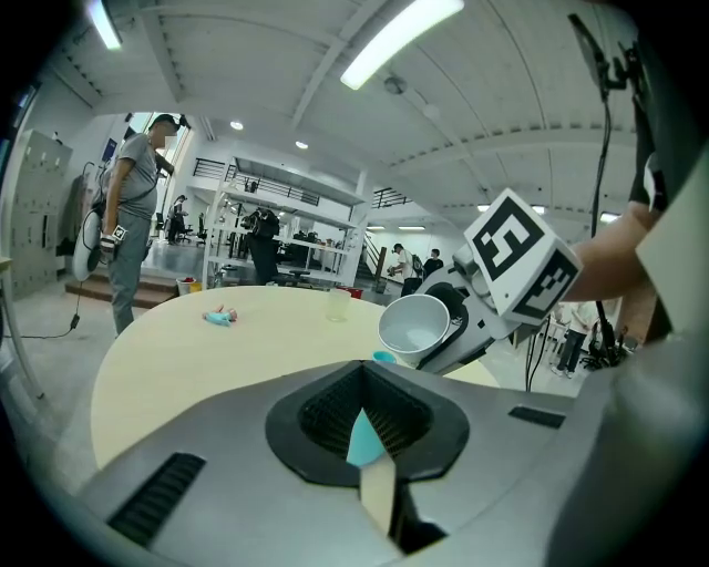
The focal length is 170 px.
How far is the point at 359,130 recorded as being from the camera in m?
2.003

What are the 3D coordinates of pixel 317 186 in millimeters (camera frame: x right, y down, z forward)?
(-548, -1308, 2103)

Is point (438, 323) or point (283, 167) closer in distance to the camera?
point (438, 323)

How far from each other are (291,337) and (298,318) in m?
0.119

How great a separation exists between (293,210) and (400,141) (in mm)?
1925

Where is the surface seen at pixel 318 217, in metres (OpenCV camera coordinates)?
(-0.541, -0.892, 2.233)

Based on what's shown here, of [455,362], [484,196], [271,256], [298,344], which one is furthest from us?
[484,196]

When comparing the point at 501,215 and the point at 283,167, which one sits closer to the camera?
the point at 501,215

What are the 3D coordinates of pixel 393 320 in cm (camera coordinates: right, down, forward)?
(4.5, 4.9, 19.9)

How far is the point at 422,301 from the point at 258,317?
1.491 feet

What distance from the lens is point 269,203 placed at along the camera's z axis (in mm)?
1779

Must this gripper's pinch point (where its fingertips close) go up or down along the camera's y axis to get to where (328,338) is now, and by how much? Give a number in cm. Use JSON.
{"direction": "down", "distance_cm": 10.5}

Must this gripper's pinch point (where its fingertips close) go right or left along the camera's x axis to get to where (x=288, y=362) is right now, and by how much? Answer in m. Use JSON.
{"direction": "left", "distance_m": 0.145}

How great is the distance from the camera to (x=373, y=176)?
2780mm

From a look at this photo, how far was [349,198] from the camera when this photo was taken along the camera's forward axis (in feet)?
7.813

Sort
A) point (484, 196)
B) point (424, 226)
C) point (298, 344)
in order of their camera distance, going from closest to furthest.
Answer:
point (298, 344) → point (484, 196) → point (424, 226)

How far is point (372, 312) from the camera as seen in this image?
755mm

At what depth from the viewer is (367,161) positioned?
262.0 cm

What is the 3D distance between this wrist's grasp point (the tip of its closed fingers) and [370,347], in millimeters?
359

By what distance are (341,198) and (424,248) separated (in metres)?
3.816

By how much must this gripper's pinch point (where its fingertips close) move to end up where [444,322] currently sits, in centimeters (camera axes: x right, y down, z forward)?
(8.5, -0.9, 5.3)

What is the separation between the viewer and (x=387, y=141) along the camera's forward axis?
2.141m

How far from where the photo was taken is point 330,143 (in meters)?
2.245

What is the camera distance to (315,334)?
1.442 feet

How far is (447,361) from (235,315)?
18.39 inches

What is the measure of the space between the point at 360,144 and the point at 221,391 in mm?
3313
